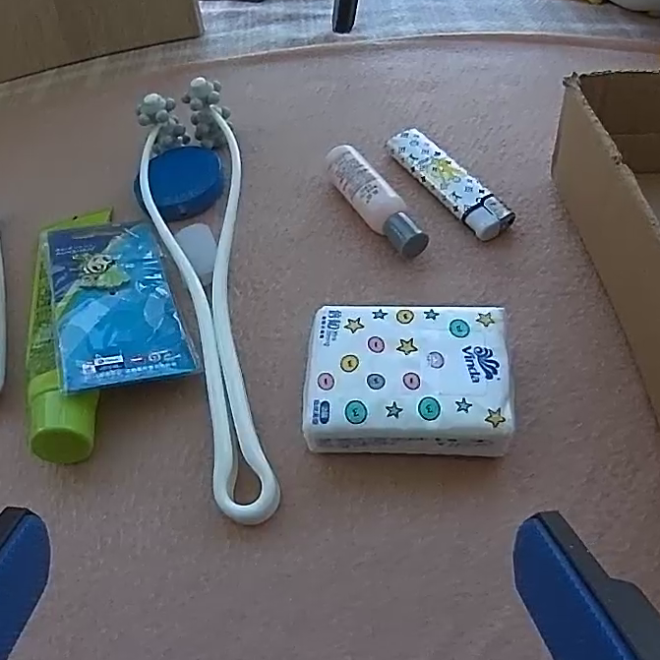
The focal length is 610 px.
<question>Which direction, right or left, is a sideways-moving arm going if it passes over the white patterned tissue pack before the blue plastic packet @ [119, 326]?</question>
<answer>left</answer>
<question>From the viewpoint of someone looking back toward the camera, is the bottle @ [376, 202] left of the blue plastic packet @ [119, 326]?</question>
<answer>yes</answer>
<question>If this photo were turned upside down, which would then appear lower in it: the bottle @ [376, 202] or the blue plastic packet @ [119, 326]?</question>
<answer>the bottle</answer>
